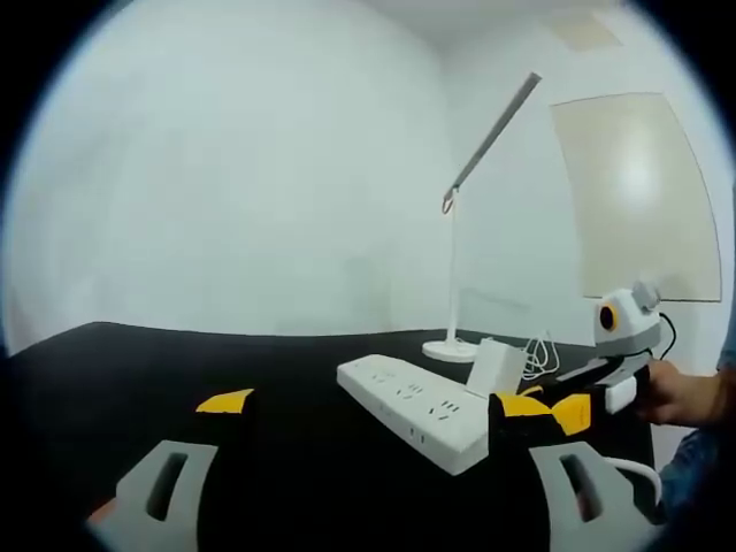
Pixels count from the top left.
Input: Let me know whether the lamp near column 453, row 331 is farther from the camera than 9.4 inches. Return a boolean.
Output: true
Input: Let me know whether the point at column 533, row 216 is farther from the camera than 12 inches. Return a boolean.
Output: true
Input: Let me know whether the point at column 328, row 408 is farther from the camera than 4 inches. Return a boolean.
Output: true
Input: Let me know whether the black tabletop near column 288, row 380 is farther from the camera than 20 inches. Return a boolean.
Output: false
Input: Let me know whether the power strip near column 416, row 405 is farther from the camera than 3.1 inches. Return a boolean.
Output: true
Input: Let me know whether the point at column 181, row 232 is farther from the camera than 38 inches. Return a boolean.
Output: false
